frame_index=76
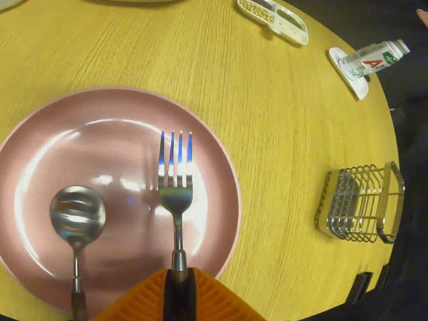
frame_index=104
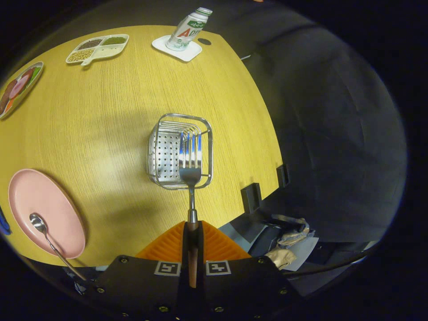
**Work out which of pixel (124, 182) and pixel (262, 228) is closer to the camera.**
pixel (124, 182)

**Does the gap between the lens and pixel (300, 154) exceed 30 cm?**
yes

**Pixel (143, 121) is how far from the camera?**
around 25.0 cm

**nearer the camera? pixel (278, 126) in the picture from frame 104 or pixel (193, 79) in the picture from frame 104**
pixel (193, 79) in the picture from frame 104

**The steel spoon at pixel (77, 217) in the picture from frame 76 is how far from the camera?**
around 13.4 cm

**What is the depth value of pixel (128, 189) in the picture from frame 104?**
around 22.1 cm

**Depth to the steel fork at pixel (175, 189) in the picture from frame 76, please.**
around 14.9 cm

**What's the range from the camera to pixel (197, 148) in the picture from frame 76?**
around 19.6 cm

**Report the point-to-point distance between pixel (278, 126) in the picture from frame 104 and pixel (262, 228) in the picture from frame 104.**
around 108.9 cm

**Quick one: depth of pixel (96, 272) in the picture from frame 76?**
around 14.1 cm

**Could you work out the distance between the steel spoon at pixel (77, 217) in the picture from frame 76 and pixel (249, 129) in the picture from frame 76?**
around 20.2 cm

